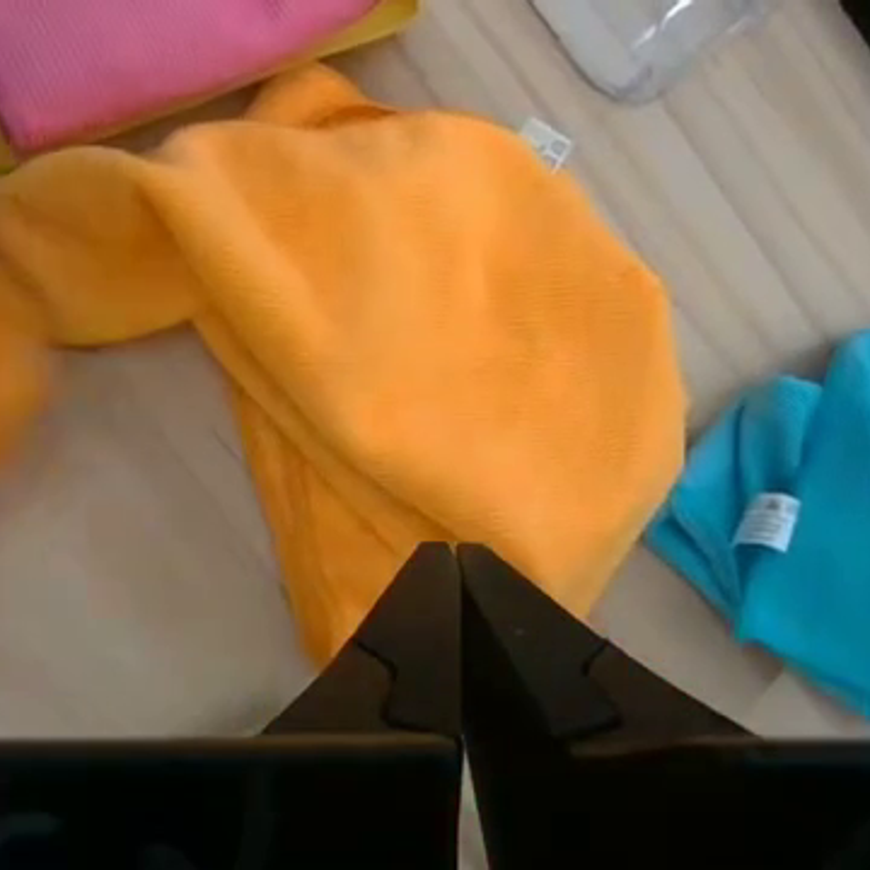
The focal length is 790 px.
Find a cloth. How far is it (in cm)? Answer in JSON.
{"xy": [404, 281], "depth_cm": 25.6}
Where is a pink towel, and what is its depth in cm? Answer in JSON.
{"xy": [88, 64], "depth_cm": 24.0}
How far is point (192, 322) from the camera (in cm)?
26.7
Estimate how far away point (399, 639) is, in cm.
7.6
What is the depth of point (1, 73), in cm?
23.1
